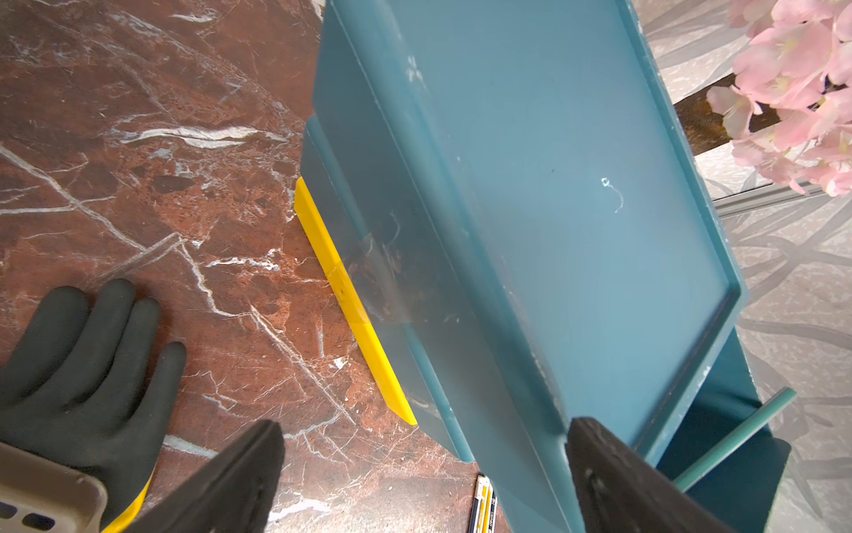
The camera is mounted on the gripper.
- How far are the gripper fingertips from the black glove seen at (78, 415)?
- 24.0 centimeters.
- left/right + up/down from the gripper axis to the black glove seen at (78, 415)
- Left by 21.8 centimeters, down by 7.6 centimeters.
